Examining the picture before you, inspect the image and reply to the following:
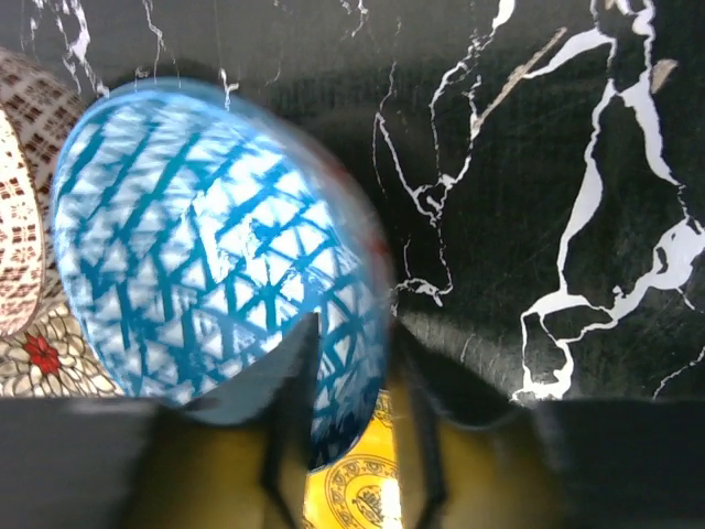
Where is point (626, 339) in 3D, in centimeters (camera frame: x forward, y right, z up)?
(13.3, 8.4, -2.2)

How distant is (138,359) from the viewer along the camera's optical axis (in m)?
0.17

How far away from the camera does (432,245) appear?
0.15 meters

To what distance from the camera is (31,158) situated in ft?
0.44

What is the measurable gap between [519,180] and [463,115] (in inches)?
1.05

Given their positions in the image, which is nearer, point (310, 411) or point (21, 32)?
point (310, 411)

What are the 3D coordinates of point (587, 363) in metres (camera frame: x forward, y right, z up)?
(0.139, 0.075, -0.031)

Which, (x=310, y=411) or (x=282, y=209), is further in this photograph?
(x=282, y=209)

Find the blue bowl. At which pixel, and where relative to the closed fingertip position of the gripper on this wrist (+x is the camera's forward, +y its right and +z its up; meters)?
(210, 244), offset (0.015, -0.054, 0.029)

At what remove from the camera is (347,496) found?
19.6cm

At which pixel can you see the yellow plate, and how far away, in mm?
(358, 485), 191 mm

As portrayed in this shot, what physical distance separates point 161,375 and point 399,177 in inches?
4.63

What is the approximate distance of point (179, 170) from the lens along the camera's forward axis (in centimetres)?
14.6

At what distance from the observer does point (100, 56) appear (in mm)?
186

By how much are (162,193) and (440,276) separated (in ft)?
0.33

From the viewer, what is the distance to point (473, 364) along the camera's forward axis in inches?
6.14

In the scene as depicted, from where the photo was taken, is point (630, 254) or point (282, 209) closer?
point (630, 254)

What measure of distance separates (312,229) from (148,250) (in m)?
0.06

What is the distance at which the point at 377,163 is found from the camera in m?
0.15
